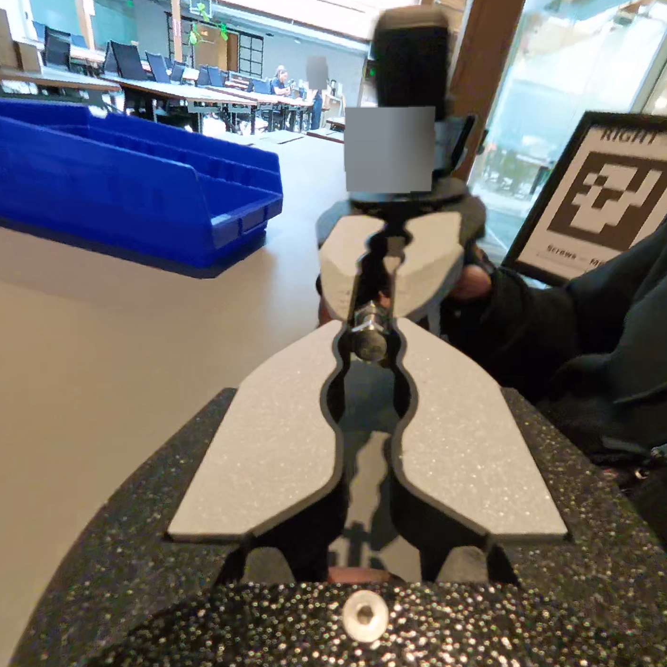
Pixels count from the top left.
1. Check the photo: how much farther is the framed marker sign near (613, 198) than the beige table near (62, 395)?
38.0 cm
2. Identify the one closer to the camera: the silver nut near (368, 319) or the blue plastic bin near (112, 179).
The silver nut
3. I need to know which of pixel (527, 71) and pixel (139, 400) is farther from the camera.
Pixel (527, 71)
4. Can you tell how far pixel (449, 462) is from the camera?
7.3 cm
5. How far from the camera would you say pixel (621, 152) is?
62.8 cm
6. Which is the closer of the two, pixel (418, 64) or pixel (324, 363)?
Pixel (324, 363)
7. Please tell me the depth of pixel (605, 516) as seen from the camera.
6.1 cm
